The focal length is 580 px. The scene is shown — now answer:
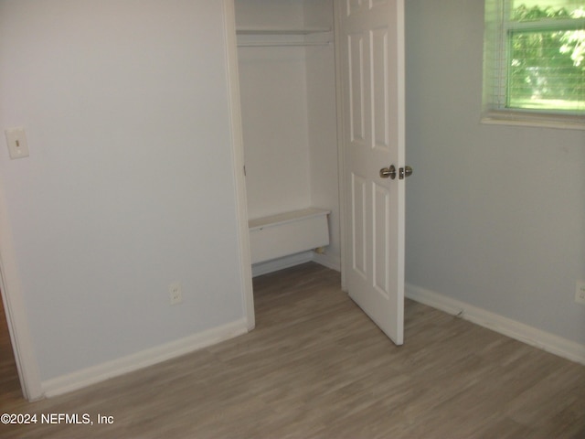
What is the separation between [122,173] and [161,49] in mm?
631

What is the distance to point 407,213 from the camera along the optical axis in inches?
141

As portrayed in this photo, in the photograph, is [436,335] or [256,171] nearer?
[436,335]

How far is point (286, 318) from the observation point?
3.47 meters

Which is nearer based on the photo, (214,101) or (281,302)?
(214,101)

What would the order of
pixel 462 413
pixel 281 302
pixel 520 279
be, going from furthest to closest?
pixel 281 302
pixel 520 279
pixel 462 413

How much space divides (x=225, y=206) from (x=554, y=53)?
179 cm

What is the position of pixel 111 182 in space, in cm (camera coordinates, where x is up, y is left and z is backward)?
(18, 87, -279)

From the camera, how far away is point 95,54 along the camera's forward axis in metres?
2.66

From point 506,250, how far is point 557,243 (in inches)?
11.3

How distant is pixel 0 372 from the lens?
9.85 ft

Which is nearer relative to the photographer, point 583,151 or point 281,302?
point 583,151

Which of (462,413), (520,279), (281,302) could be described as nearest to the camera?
(462,413)

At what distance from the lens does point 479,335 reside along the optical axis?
3127 mm

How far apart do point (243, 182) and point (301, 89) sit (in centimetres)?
125

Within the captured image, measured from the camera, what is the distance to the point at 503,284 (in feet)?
10.2

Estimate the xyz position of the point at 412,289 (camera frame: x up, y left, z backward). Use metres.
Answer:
(-0.44, -0.75, -3.65)

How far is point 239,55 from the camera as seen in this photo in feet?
12.5

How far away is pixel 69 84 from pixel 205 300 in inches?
51.6

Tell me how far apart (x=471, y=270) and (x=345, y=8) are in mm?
1646

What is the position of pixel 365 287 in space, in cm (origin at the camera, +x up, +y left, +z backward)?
(-40, -43, -342)

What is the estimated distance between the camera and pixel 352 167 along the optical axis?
136 inches

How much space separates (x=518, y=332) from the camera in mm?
3061
